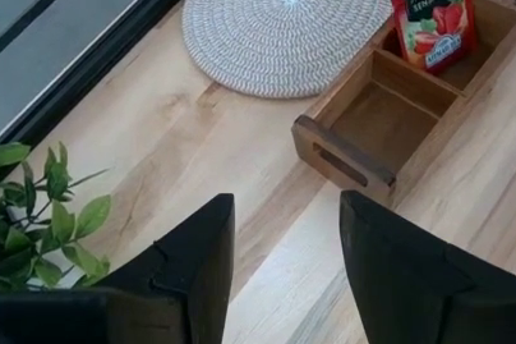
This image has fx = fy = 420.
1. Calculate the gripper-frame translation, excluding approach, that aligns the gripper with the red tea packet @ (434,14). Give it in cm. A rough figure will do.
right: 11 centimeters, up: 4 centimeters
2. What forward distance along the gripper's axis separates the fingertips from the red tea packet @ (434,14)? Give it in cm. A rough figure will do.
20 centimeters
